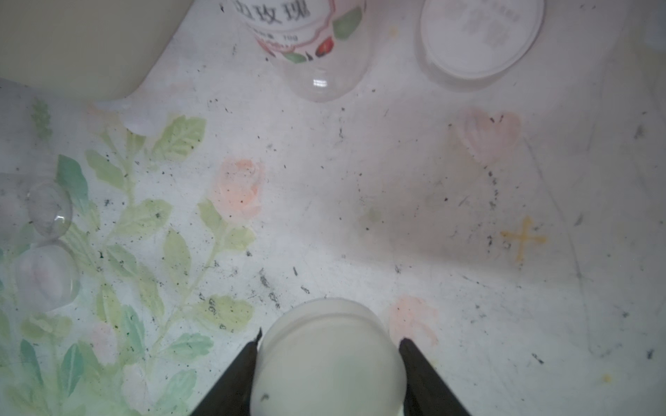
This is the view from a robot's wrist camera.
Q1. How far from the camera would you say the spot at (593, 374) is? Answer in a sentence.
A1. The spot at (593, 374) lies at roughly 15.3 cm from the camera.

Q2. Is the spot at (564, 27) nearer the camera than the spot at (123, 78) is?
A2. yes

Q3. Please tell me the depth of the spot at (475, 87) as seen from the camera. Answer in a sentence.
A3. The range from the camera to the spot at (475, 87) is 15.8 cm.

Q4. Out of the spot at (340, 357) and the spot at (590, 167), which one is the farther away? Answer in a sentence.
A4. Comparing the spot at (590, 167) and the spot at (340, 357), the more distant object is the spot at (590, 167).

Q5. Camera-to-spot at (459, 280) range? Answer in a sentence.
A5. The distance between the lens and the spot at (459, 280) is 16.4 cm.

